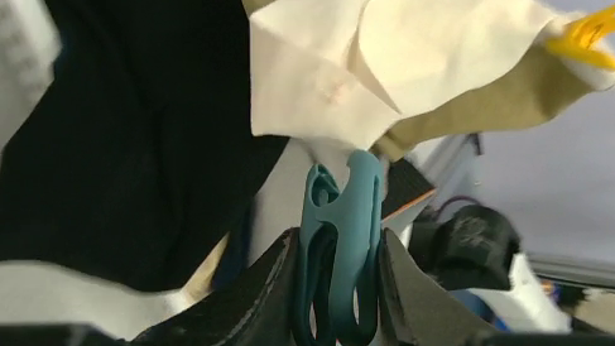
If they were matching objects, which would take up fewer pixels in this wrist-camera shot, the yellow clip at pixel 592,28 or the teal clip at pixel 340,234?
the yellow clip
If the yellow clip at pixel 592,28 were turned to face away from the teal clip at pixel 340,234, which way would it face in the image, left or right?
right
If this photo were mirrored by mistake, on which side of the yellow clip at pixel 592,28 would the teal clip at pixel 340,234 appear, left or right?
right
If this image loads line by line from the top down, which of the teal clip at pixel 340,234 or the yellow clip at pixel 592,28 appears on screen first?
the yellow clip
